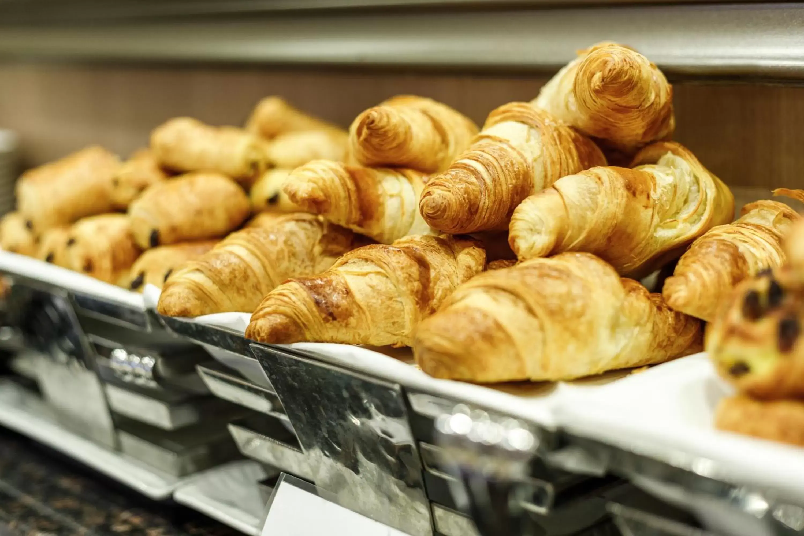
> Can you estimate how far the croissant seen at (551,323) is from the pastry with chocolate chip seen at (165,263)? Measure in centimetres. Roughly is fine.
33 cm
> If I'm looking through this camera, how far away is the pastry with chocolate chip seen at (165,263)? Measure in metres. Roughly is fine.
0.81 m
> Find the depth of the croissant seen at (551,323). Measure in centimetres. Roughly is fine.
56 cm
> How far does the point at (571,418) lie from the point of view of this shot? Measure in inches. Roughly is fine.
21 in
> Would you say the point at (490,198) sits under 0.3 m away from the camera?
No
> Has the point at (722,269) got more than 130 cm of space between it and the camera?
No
